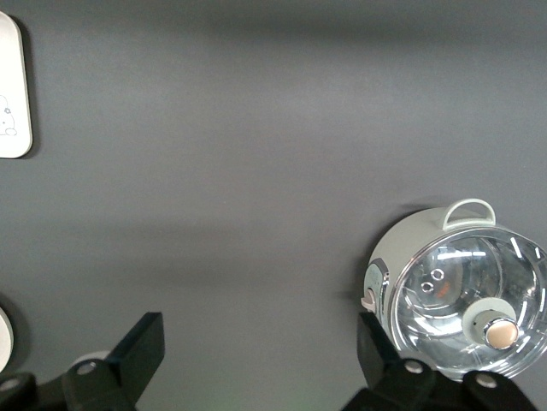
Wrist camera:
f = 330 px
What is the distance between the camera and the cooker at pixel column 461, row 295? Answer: Depth: 19.1 inches.
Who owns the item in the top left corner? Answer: The photo can't tell us who owns it.
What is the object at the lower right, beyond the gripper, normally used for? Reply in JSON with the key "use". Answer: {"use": "cooking food"}
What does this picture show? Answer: A white cooker with a clear lid lies on its side on a grey surface, with parts of other white objects at the left edge and black gripper jaws at the bottom.
